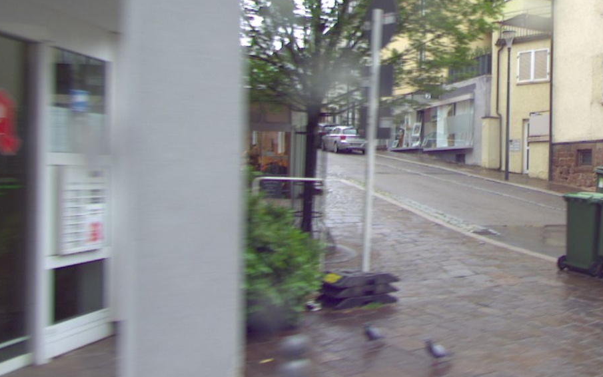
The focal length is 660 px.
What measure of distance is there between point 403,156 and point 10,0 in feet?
92.0

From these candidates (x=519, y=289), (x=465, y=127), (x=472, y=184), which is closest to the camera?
(x=519, y=289)

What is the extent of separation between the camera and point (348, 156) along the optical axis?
100 ft

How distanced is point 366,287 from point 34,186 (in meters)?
3.33

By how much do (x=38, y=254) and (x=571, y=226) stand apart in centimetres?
652

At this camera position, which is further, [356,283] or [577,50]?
[577,50]

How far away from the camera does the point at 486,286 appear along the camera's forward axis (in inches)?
302

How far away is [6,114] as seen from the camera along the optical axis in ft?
15.0

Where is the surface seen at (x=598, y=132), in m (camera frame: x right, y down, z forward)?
(9.30, -1.71, 19.54)

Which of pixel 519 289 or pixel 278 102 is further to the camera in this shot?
pixel 278 102

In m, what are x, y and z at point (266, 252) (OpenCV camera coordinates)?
(-0.28, 0.54, 6.02)

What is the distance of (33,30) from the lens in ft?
15.4

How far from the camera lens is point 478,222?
13050 mm

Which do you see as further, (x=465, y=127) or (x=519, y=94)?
(x=465, y=127)

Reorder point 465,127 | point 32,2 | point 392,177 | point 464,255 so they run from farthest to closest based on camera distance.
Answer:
point 465,127 > point 392,177 > point 464,255 > point 32,2

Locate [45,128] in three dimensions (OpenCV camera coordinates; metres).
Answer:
(-1.67, -0.39, 4.81)

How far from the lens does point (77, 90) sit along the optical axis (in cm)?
1874

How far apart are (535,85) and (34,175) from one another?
2363cm

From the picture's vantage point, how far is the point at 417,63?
832 cm

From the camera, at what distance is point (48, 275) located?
4.84 metres

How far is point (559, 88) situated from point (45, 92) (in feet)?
65.6

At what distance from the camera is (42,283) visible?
4.83m

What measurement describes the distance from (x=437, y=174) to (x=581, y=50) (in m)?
6.28
